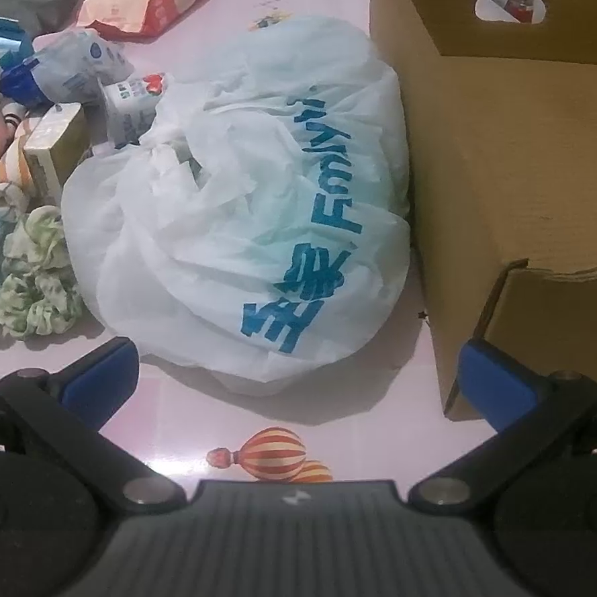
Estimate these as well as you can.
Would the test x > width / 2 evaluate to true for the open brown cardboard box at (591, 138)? yes
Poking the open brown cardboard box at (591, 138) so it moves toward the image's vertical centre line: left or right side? right
